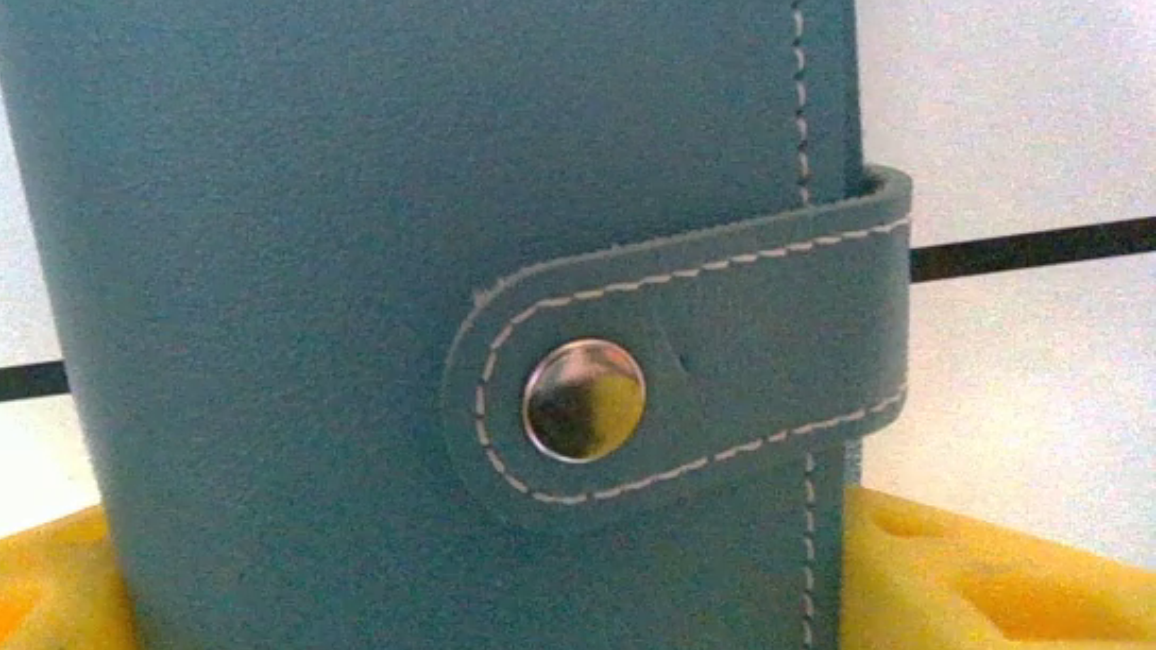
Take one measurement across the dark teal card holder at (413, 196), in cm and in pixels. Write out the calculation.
Physical size ~ 6.9 cm
Edges: (48, 296), (884, 167)
Apparent size = sqrt((884 - 48)**2 + (296 - 167)**2) = 846 px
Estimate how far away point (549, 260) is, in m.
0.061
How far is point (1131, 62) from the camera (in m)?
0.087
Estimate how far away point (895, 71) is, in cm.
8.7
